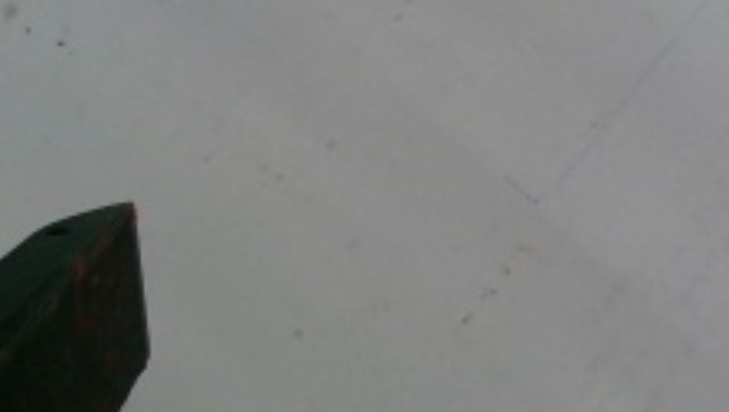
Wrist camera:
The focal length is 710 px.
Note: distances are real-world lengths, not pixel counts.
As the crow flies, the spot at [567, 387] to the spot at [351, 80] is 13 centimetres.
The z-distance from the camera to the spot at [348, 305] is 24 centimetres.
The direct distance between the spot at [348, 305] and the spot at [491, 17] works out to 11 centimetres.
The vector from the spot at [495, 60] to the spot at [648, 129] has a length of 6 centimetres.
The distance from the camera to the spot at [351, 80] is 24 centimetres.
